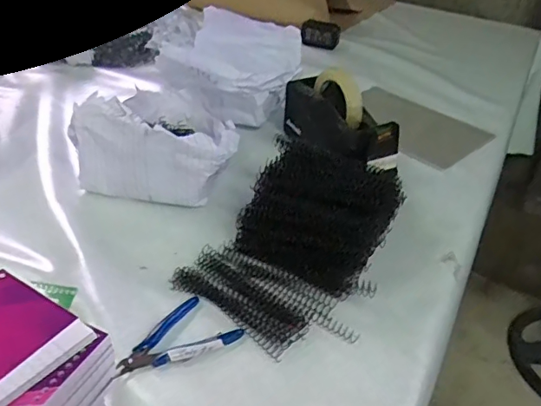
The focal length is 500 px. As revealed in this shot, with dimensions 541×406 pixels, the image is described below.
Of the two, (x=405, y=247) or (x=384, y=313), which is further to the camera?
(x=405, y=247)

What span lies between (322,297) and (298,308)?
31mm

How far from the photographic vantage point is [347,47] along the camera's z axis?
1.179 m

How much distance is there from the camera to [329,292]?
55.3 centimetres

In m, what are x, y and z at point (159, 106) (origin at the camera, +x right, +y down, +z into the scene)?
(-0.183, -0.159, 0.828)

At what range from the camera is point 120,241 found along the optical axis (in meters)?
0.617

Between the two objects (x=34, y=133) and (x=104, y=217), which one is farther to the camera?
(x=34, y=133)

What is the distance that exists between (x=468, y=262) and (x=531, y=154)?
4.089ft

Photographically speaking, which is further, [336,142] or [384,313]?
[336,142]

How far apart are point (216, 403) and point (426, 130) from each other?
71.4 centimetres

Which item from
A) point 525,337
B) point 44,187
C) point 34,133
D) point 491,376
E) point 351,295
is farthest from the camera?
point 525,337

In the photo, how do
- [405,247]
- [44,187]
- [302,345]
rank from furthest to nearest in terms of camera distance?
1. [44,187]
2. [405,247]
3. [302,345]

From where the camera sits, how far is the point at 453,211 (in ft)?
2.187

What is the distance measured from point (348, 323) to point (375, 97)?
0.623 metres

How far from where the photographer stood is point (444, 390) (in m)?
1.279

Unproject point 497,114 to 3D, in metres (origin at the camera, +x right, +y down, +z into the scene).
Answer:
(0.432, -0.168, 0.959)

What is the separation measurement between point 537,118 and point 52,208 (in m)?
1.486

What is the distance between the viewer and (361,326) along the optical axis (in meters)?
0.519

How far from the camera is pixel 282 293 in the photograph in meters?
0.547

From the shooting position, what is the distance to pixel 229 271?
22.40 inches

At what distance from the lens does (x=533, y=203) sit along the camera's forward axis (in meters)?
1.728

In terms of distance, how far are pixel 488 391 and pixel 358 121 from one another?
0.997 m

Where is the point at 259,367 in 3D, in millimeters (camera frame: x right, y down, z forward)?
(-10, 155, 475)
